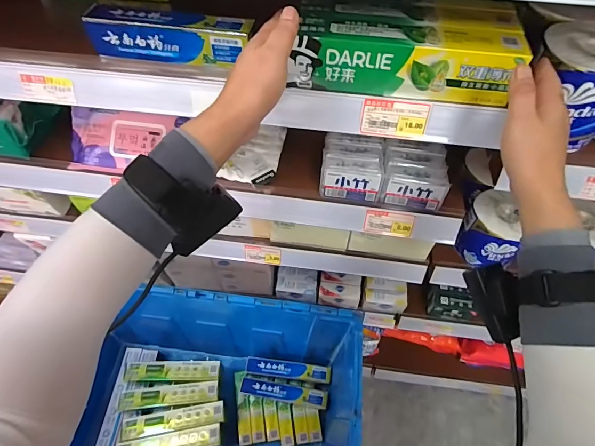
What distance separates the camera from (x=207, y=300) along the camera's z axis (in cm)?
67.4

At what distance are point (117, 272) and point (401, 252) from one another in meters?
0.50

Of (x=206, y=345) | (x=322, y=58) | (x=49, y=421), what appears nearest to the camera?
(x=49, y=421)

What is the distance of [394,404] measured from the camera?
1.21m

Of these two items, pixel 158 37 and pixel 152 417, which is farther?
pixel 152 417

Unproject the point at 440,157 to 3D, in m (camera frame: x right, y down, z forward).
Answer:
(0.203, -0.093, 0.520)

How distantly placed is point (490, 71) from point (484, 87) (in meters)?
0.02

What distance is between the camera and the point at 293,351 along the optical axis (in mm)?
824

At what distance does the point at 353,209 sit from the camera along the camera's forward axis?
0.53m

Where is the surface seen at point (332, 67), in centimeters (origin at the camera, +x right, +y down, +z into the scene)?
(3.6, -16.0, 37.7)

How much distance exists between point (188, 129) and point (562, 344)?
1.095 ft

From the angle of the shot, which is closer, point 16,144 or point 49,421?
point 49,421

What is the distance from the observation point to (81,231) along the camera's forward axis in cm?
25.3

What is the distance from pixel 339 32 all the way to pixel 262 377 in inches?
28.65

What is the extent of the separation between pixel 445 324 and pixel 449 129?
0.61m

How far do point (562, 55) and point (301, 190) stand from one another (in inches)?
13.50

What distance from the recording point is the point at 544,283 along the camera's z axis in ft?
0.95

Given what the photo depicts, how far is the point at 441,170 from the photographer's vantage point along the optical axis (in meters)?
0.51

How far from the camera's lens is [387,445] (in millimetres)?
1161

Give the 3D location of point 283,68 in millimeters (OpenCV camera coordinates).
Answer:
(-11, -124, 292)

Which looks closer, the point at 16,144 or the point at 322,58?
the point at 322,58

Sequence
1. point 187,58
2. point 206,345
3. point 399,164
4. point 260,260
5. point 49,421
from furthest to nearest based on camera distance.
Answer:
point 206,345 > point 260,260 > point 399,164 > point 187,58 > point 49,421

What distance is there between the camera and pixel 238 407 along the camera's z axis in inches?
31.22
